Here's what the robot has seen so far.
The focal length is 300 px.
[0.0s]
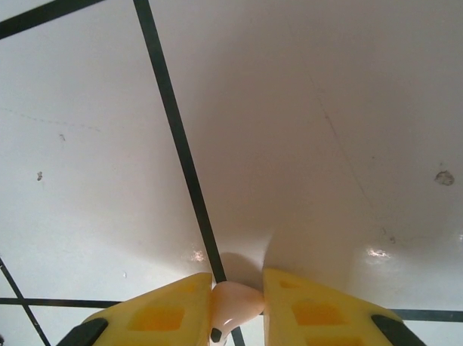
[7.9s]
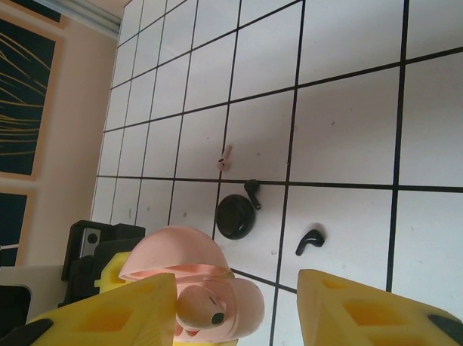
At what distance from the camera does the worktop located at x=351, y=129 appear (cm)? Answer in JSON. {"answer_cm": 26.0}
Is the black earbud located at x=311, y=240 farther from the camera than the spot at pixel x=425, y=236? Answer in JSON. {"answer": true}
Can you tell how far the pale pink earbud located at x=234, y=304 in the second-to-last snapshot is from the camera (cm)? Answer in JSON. {"answer_cm": 8.8}
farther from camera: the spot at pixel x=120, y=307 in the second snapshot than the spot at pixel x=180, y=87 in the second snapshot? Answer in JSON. {"answer": false}
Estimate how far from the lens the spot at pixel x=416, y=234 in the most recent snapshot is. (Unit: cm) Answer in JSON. {"answer_cm": 21.3}
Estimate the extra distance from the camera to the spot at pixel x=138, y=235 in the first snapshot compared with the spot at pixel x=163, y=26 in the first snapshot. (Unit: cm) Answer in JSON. {"answer_cm": 2.7}
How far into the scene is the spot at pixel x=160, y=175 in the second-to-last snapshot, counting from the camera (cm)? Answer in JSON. {"answer_cm": 8.8}
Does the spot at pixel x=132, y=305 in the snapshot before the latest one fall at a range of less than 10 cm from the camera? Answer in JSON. {"answer": true}
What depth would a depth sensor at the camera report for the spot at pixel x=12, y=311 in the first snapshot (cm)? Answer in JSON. {"answer_cm": 13.8}
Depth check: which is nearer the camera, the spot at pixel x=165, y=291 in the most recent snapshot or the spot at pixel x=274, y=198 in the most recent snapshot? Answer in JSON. {"answer": "spot at pixel x=165, y=291 in the most recent snapshot"}
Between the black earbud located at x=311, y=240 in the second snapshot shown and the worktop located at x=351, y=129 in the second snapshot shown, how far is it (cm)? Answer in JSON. {"answer_cm": 10.4}
